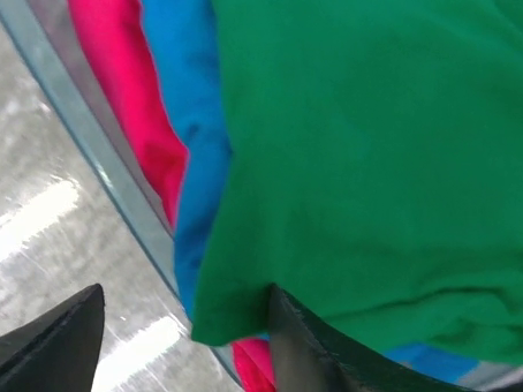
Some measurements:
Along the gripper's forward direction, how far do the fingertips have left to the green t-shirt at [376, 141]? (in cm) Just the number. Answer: 4
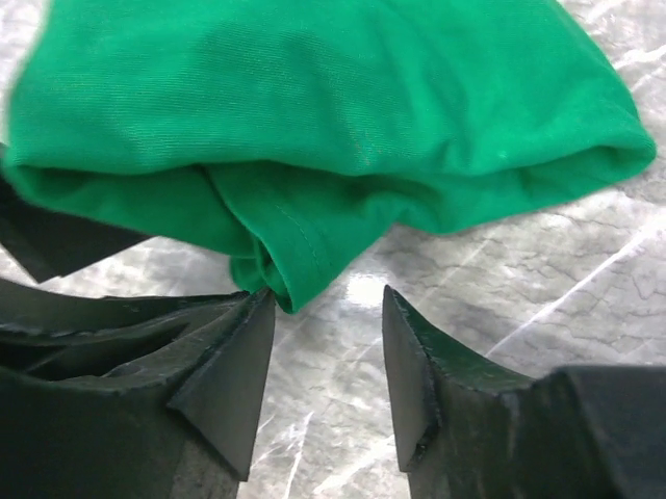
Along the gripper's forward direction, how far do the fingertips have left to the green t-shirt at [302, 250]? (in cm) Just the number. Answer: 1
